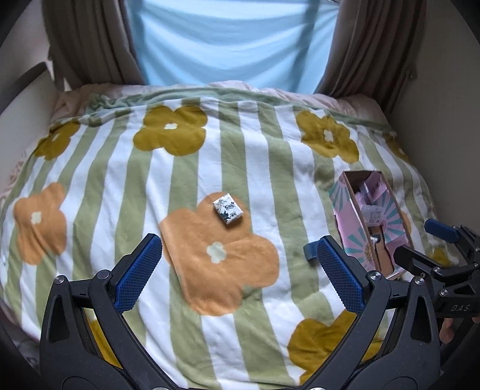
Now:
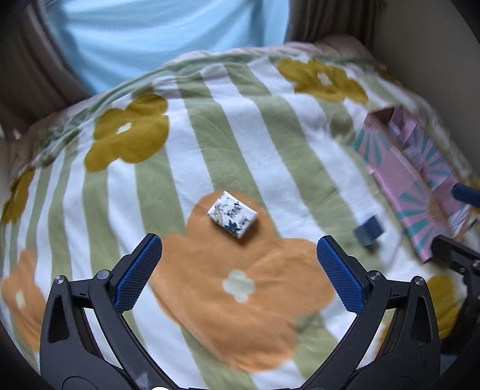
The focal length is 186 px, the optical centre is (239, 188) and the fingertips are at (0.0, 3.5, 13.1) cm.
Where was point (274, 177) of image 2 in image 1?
[262, 195]
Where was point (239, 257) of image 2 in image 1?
[223, 235]
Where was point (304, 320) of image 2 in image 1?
[250, 290]
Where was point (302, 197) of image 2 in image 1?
[275, 213]
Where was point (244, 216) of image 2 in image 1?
[234, 211]
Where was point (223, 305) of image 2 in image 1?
[203, 260]
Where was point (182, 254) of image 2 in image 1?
[189, 222]
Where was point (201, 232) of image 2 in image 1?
[205, 213]
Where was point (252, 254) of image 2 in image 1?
[231, 236]
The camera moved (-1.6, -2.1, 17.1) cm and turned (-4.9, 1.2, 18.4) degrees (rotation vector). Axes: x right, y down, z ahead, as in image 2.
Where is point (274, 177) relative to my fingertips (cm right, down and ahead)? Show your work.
Match in image 1: (262, 195)
Lens distortion: too large to triangulate
Estimated depth ≈ 32.6 cm
Right of the camera ≈ 6.3 cm
Down from the camera ≈ -1.9 cm
Offset = (right, down, depth) − fingertips = (6.3, -1.9, 32.6) − (0.0, 3.5, 13.1) = (6.3, -5.4, 19.5) cm
Between the fingers? no
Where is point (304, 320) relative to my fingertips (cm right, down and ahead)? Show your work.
Match in image 1: (250, 290)
Lens distortion: too large to triangulate
Estimated depth ≈ 21.0 cm
Right of the camera ≈ 9.6 cm
Down from the camera ≈ 19.5 cm
Offset = (right, down, depth) − fingertips = (9.6, 19.5, 21.0) − (0.0, 3.5, 13.1) = (9.6, 16.0, 7.9) cm
Between the fingers? no
